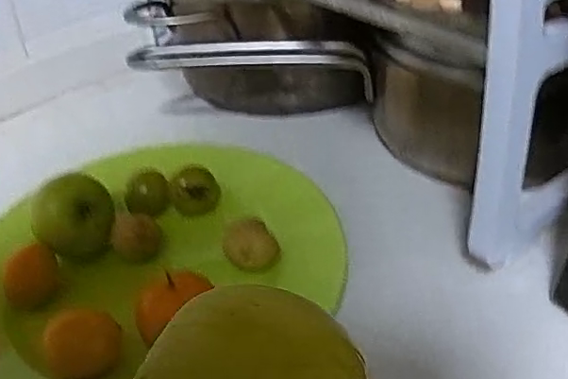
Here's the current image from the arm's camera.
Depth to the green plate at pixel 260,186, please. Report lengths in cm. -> 35.0
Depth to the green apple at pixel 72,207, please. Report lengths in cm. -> 30.9
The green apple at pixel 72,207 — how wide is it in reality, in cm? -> 4.7
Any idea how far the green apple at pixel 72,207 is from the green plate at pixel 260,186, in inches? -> 4.4
